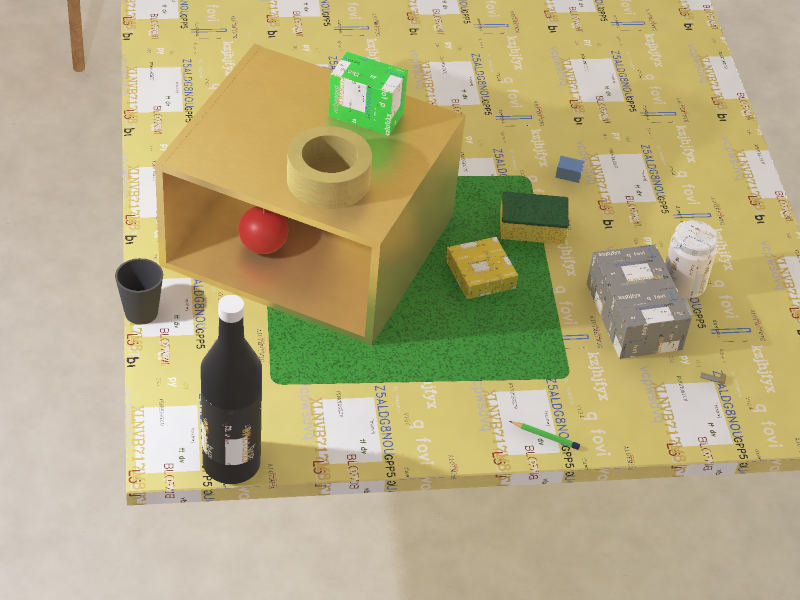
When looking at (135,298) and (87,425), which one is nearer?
(135,298)

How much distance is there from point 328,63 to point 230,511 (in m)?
0.88

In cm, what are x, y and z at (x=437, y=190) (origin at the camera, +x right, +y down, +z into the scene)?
(5.4, -15.7, 247.7)

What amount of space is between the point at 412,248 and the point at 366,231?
17.0cm

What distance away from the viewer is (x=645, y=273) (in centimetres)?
247.1

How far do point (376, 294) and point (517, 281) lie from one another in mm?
274

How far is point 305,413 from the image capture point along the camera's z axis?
2.34 metres

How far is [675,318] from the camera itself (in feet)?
7.92

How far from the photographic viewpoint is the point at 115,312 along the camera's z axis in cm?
353.0

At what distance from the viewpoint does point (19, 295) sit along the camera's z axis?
11.629 feet

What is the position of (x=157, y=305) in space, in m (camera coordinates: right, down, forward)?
(-0.339, 0.008, 2.417)

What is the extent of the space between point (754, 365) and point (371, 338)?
1.789 feet

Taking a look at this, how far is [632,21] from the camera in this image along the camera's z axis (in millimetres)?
2992

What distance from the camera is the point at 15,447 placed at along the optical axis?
128.93 inches

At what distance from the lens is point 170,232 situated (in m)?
2.47

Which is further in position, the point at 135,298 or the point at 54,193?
the point at 54,193

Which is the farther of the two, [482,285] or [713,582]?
[713,582]
